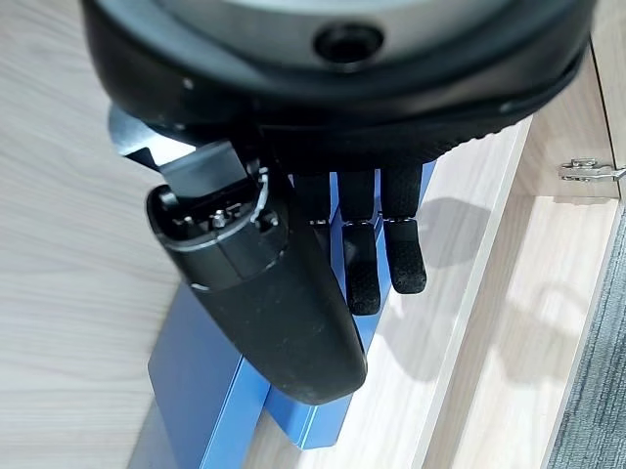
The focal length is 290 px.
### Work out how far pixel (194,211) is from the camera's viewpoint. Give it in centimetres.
roughly 6.2 cm

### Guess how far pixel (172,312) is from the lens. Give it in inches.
roughly 14.7 in

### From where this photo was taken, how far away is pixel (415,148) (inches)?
roughly 2.7 in

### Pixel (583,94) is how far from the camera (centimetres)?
roughly 27.7 cm

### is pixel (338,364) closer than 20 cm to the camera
yep

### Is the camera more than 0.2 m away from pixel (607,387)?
yep

